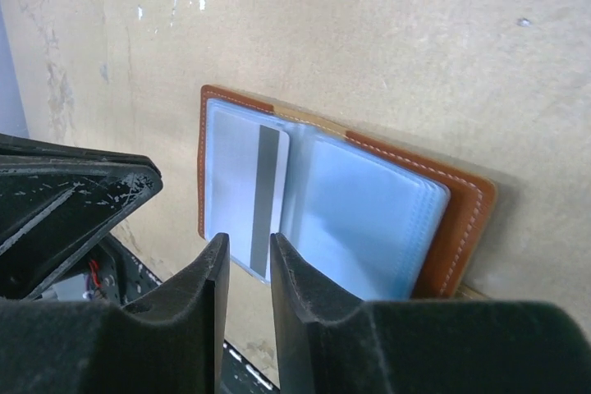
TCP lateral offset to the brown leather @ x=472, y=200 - right by 7.0 centimeters
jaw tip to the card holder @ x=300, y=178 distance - 3.7 centimeters
